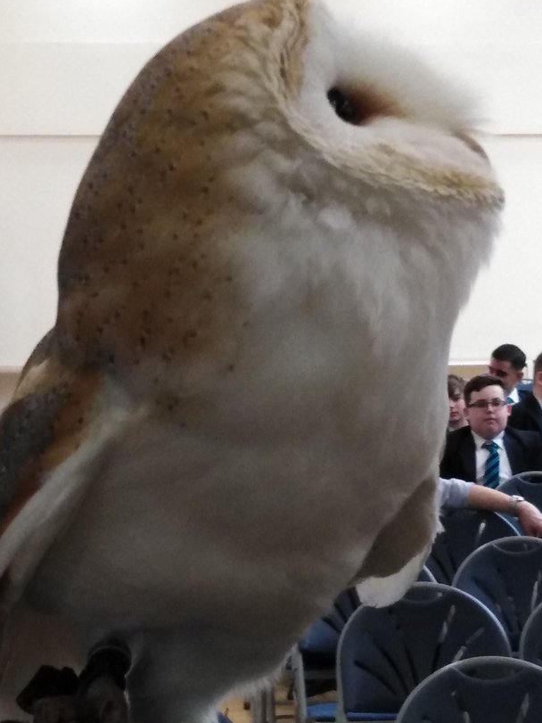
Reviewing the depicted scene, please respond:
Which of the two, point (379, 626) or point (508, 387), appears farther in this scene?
point (508, 387)

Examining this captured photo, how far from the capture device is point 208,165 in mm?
634

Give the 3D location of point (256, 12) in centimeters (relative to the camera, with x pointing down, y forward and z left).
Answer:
(-18, 67, 1)

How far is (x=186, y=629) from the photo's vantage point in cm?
73

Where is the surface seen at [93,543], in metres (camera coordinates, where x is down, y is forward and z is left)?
(0.10, 0.69, 0.10)

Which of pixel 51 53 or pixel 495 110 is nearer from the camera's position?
pixel 495 110

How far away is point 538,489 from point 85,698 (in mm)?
3631

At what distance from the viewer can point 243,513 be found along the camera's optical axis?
2.15ft

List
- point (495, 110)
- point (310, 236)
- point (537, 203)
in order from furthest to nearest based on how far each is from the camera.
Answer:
point (537, 203) > point (495, 110) > point (310, 236)

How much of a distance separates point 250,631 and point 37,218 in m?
9.52

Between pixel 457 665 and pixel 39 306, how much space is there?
27.1 ft

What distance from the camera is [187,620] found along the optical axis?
0.71 meters

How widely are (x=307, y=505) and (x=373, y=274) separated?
13 centimetres

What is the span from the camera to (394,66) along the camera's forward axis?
2.31 feet

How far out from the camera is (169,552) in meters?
0.67

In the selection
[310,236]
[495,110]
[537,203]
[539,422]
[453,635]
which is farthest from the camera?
[537,203]

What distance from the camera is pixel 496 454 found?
4.42m

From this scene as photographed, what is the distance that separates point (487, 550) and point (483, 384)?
1333mm

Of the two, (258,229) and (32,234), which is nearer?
(258,229)

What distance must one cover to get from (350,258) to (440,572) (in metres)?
3.09

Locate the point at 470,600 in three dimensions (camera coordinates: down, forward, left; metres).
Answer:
(0.50, 2.61, -0.42)

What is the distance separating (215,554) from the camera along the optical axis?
67 centimetres

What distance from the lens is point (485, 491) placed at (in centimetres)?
355
